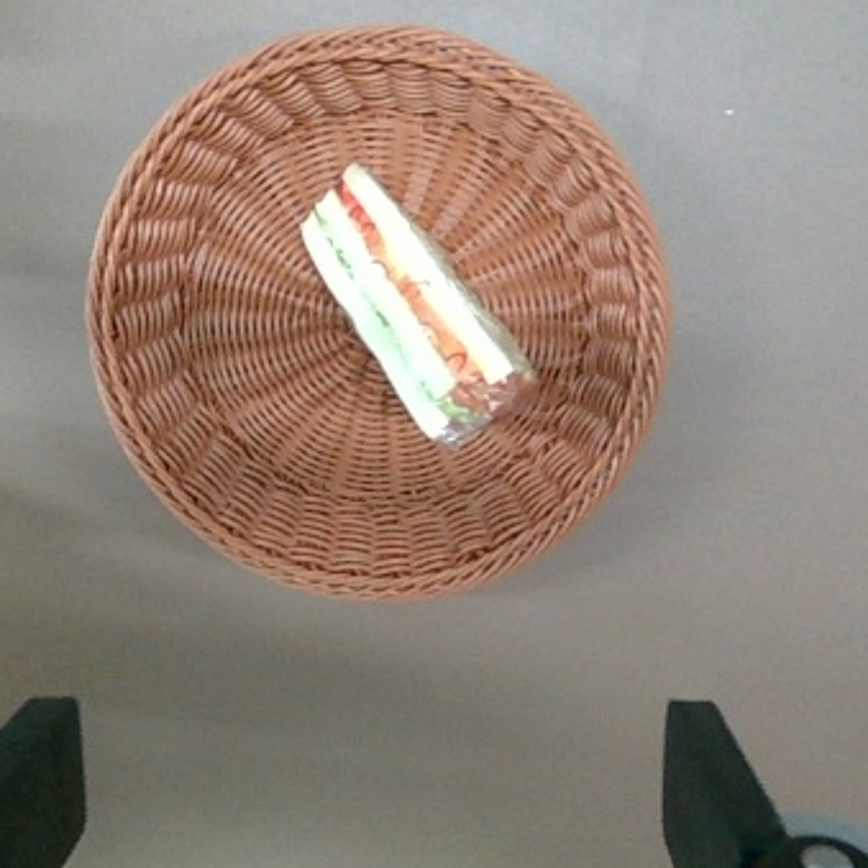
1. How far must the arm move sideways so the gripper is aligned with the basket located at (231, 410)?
left 11.0 cm
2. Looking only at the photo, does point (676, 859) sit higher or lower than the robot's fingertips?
lower
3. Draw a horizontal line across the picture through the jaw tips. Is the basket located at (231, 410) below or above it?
above
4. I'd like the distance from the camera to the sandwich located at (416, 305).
45.3 cm
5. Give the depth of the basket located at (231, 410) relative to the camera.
55.3 cm
